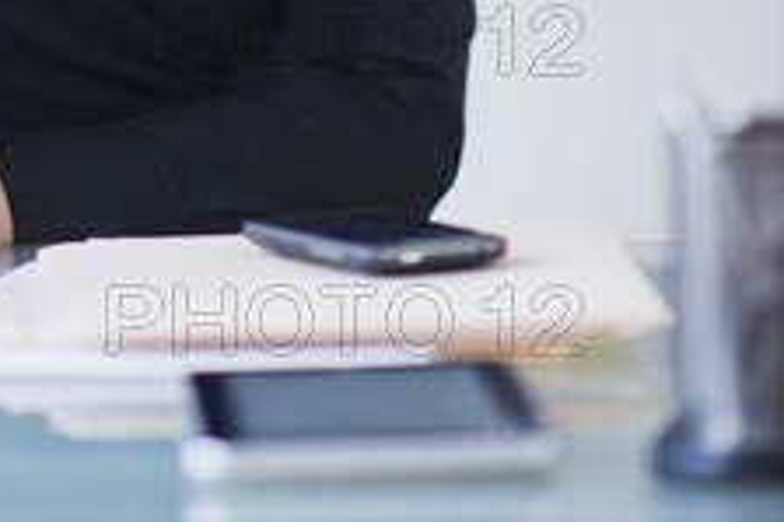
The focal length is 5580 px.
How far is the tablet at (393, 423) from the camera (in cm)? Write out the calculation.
Edge pixels: (183, 439), (552, 430)
True size parallel to the image plane ≈ 13.6 cm
Size in pixels = √((552 − 183)² + (439 − 430)²) = 369 px
Depth = focal length × true size ÷ size in pixels = 5580 × 13.6 ÷ 369 = 205.7 cm
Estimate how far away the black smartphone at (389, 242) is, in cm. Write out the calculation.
Edge pixels: (246, 239), (505, 241)
True size parallel to the image plane ≈ 10.5 cm
Size in pixels = √((505 − 246)² + (241 − 239)²) = 259 px
Depth = focal length × true size ÷ size in pixels = 5580 × 10.5 ÷ 259 = 226.2 cm
